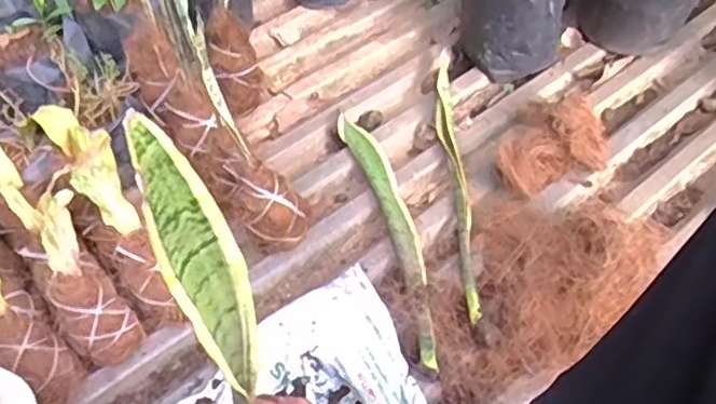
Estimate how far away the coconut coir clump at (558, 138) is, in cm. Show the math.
Edges: (495, 166), (603, 125)
Actual span ≈ 16.0 cm
Apparent span = √((603 - 495)² + (166 - 125)²) = 116 px
Focal length ≈ 700 px
Distance = focal length × actual span / apparent span = 700 × 16.0 / 116 = 96.6 cm
